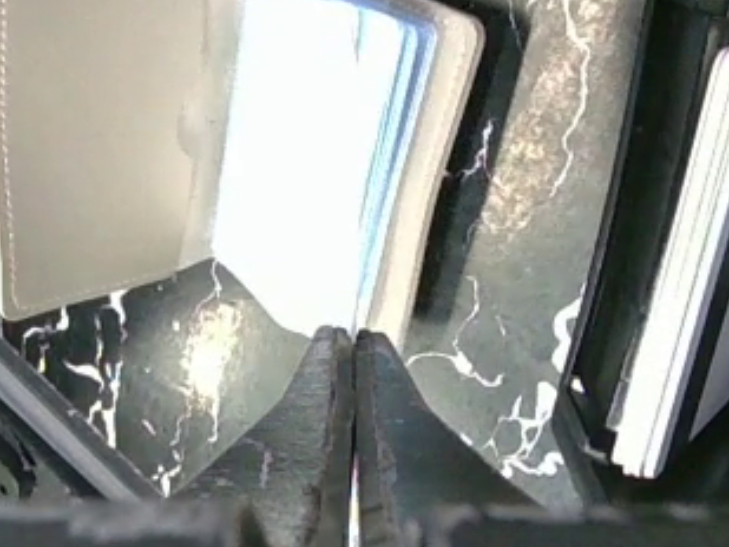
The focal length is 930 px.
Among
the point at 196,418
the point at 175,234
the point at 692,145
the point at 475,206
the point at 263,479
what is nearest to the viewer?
the point at 263,479

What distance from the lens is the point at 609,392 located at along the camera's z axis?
7.82 inches

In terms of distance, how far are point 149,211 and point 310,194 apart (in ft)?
0.166

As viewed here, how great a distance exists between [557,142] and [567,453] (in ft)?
0.253

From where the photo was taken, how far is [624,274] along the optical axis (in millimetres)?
194

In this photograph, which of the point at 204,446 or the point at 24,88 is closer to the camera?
the point at 24,88

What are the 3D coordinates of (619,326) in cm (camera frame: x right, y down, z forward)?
(5.3, 1.1, 19.4)

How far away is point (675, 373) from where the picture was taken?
6.72 inches

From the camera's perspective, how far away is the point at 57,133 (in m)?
0.238

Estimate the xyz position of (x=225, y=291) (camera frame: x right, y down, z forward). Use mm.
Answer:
(-48, 6, 321)

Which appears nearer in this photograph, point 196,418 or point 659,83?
point 659,83

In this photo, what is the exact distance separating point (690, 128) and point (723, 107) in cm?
1.3

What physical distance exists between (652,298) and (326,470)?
0.328ft

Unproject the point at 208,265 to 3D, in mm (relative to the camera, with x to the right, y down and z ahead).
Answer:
(-54, -3, 322)

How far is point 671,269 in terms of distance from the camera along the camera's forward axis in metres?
0.166

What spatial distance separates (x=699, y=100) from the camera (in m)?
0.159

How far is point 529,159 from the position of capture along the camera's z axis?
0.238m

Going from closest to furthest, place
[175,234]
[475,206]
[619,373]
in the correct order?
1. [619,373]
2. [475,206]
3. [175,234]

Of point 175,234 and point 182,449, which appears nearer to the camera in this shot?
point 175,234

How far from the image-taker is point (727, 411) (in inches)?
8.60

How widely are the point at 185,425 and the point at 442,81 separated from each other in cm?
18.8

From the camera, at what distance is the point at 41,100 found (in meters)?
0.231

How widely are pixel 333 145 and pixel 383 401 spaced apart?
146 mm
